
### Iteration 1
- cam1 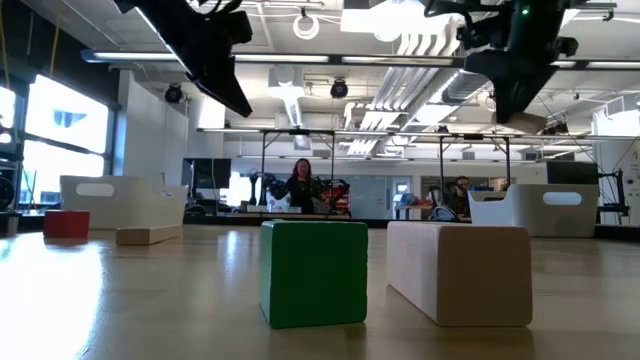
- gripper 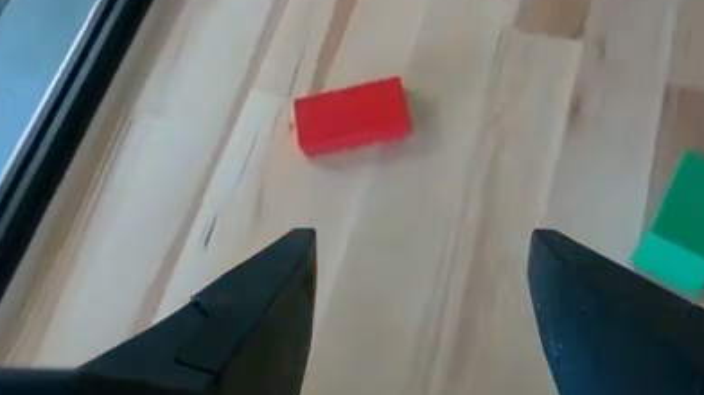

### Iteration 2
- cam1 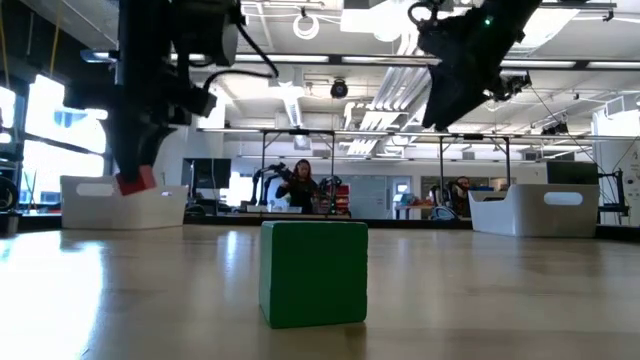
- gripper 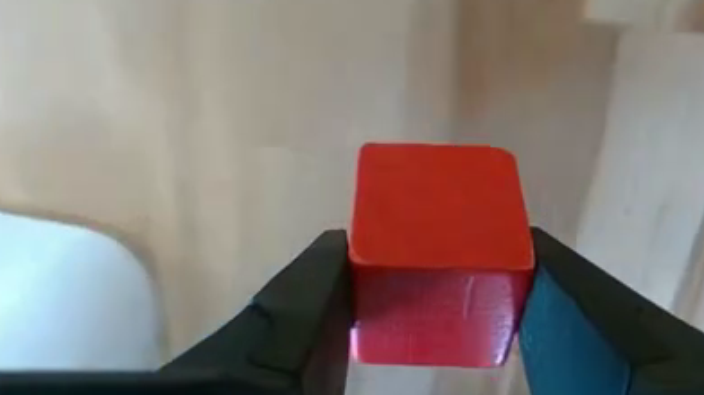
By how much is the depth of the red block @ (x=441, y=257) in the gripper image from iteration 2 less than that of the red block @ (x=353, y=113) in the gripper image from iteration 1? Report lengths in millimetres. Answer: 222
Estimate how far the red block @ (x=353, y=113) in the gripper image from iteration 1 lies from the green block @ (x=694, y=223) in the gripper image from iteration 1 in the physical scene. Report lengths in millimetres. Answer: 170
